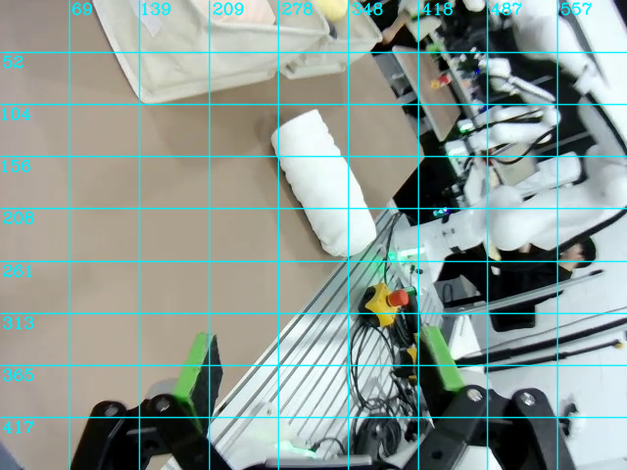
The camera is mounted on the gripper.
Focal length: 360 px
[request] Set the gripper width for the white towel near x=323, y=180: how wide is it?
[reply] 8.9cm
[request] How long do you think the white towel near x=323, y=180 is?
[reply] 21.0cm
